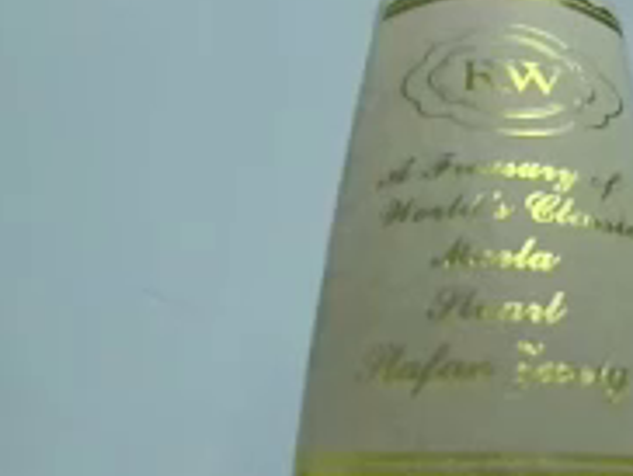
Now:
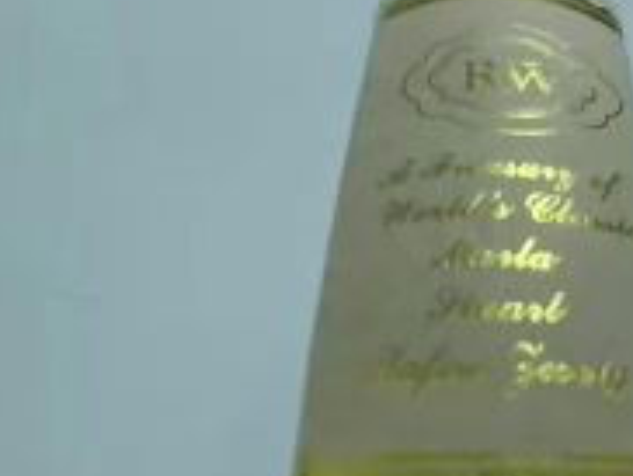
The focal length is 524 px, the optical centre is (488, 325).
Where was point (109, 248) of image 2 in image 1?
[191, 258]
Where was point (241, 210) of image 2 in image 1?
[289, 231]
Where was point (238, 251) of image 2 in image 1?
[287, 262]
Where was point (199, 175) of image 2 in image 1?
[258, 204]
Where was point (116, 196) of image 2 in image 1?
[195, 219]
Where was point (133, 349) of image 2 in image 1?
[209, 333]
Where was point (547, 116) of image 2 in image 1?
moved
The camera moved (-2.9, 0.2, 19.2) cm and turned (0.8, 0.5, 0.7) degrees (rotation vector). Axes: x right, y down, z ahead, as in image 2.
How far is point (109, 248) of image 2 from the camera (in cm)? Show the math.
Same point in image 1: (191, 258)
Lens distortion: too large to triangulate
Depth ~ 45.6 cm
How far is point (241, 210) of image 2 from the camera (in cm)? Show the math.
Same point in image 1: (289, 231)
Lens distortion: too large to triangulate
Depth ~ 50.8 cm
